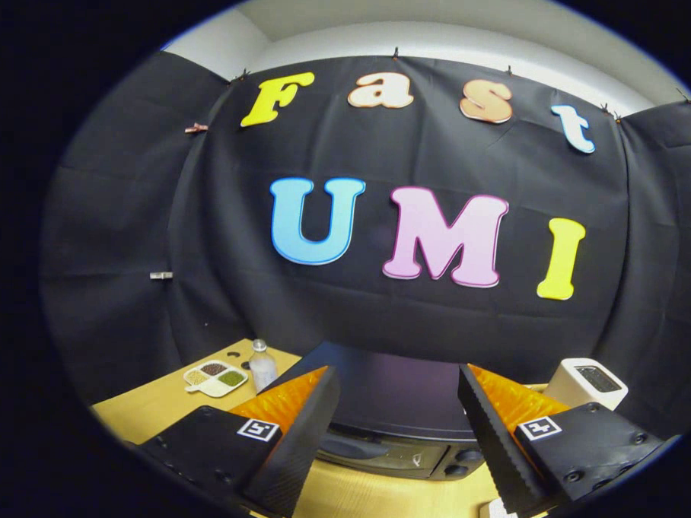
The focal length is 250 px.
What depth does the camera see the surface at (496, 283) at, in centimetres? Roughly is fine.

62 centimetres.

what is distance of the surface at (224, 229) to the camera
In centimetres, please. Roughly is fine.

85 centimetres.

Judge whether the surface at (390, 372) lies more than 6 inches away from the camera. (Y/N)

Y.

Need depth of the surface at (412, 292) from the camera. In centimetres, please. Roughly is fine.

69 centimetres.

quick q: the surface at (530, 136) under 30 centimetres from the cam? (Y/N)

N.

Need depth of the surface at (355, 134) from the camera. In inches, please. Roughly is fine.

28 inches.

